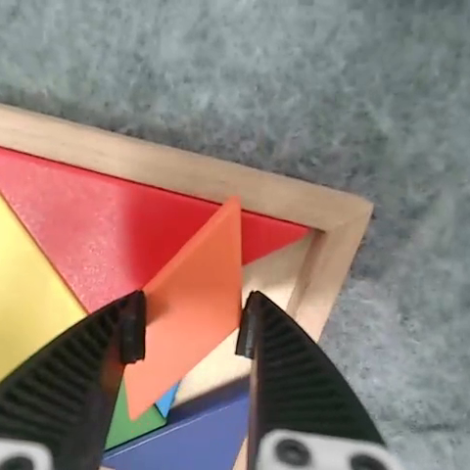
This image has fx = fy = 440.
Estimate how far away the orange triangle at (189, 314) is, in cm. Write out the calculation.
Physical span ≈ 2.5 cm
Edges: (152, 278), (219, 343)
Span in the image = √((219 − 152)² + (343 − 278)²) = 93 px
Distance from the camera = focal length × physical span ÷ span in the image = 440 × 2.5 ÷ 93 = 11.8 cm
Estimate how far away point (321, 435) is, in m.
0.076
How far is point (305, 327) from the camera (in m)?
0.129
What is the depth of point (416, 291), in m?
0.132
